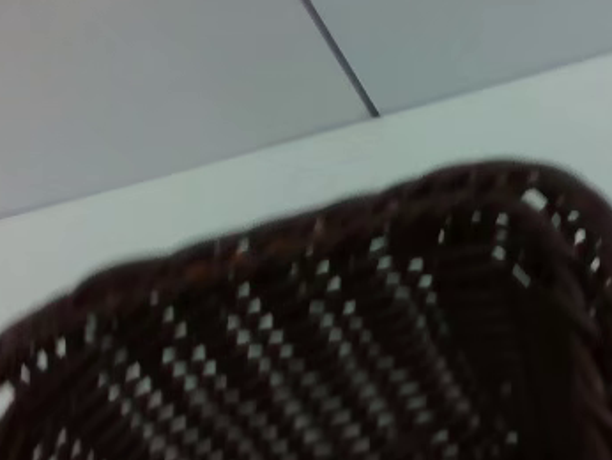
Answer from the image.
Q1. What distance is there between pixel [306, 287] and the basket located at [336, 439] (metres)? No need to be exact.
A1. approx. 0.08 meters

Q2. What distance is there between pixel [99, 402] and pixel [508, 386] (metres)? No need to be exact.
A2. approx. 0.13 meters

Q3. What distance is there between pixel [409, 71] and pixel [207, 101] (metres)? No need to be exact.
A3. approx. 0.10 meters

